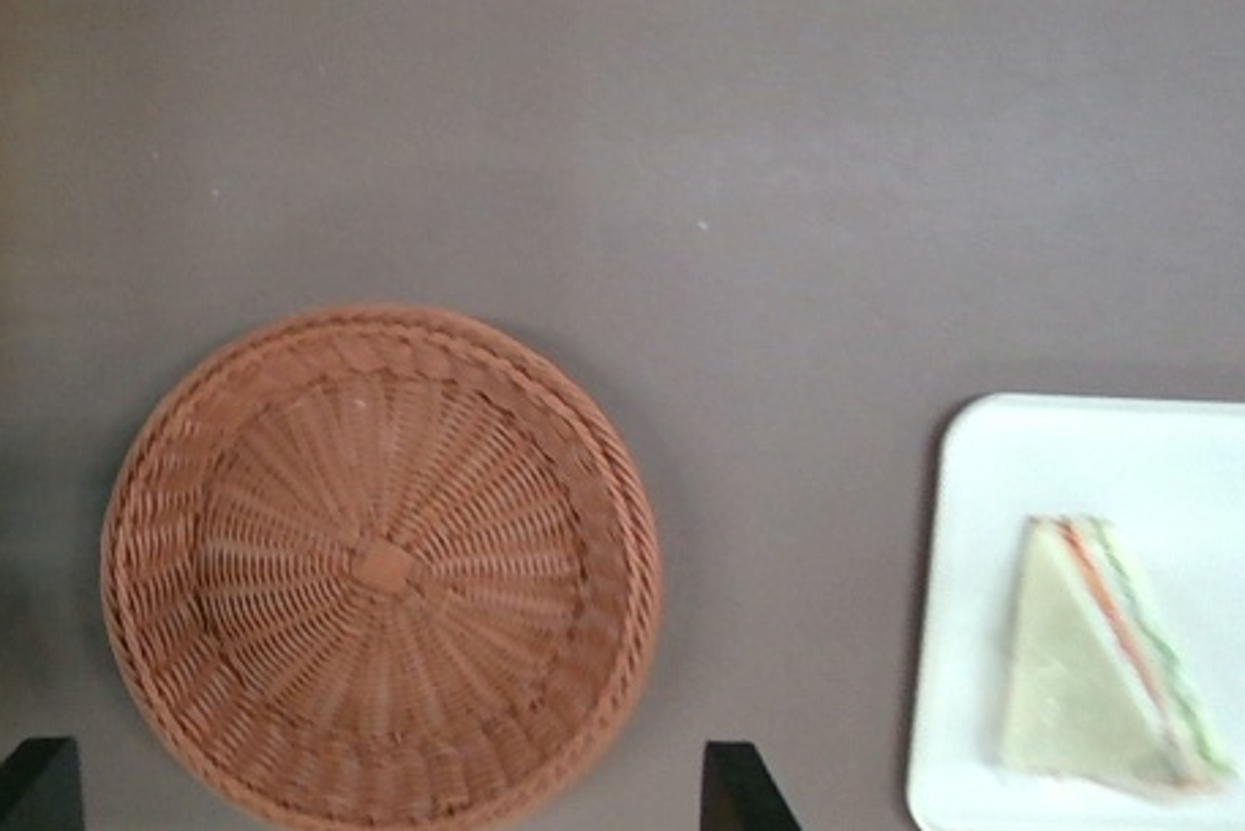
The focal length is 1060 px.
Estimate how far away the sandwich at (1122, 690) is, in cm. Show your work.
Physical span ≈ 13.0 cm
Endpoints: (1113, 790), (1135, 571)
Span in pixels = √((1135 - 1113)² + (790 - 571)²) = 220 px
Depth = focal length × physical span / span in pixels = 1060 × 13.0 / 220 = 62.6 cm
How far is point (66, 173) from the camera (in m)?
0.583
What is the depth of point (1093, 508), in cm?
58.5
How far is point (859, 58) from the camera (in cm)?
56.1
